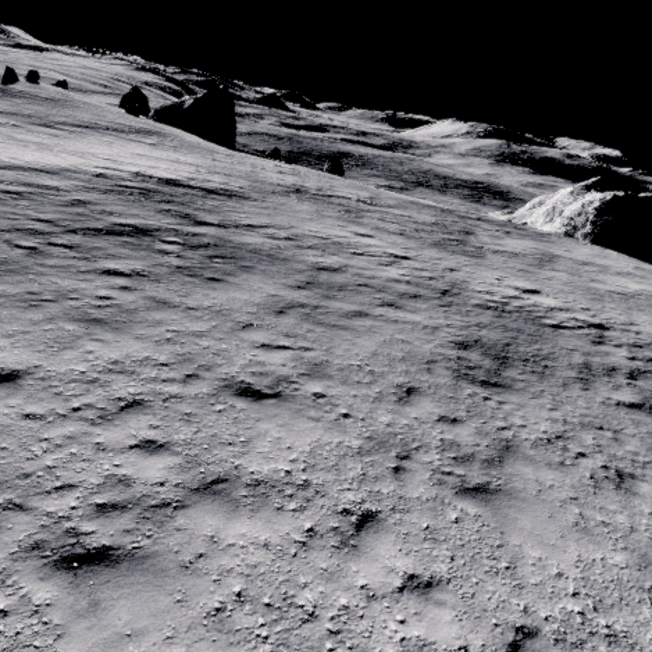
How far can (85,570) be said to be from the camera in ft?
15.1

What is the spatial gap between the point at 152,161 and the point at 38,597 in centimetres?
2768

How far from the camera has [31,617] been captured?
406 cm

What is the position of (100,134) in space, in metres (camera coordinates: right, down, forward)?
(-17.26, -14.66, 32.53)

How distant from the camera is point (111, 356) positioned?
827 centimetres

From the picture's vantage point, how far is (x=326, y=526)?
604 centimetres

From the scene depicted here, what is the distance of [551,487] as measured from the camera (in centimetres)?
815

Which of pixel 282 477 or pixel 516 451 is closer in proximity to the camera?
pixel 282 477

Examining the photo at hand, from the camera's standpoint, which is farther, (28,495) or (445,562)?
(445,562)

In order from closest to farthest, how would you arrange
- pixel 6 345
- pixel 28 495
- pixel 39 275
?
pixel 28 495 < pixel 6 345 < pixel 39 275

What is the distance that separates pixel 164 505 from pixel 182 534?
509 millimetres

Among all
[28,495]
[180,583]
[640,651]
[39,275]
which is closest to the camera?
[180,583]

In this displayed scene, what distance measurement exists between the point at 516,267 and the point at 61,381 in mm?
21527

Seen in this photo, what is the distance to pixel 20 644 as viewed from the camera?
3.85m

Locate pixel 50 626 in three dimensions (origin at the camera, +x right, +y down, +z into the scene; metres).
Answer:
(-2.67, 2.90, 4.05)

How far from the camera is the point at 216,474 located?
633 cm

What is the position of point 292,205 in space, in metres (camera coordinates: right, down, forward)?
(-1.98, -6.82, 25.04)

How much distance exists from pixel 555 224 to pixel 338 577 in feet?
141

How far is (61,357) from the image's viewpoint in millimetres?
7828

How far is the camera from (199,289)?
473 inches

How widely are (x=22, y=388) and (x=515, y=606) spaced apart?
306 inches

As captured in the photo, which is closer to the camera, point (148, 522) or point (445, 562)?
point (148, 522)

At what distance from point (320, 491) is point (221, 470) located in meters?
1.49
